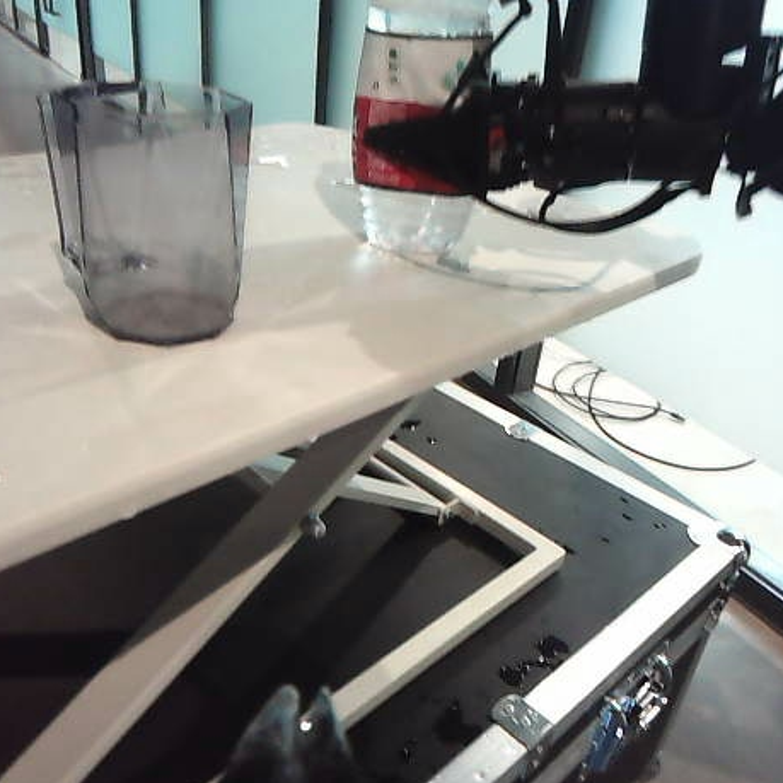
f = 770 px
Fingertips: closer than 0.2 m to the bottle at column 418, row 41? No
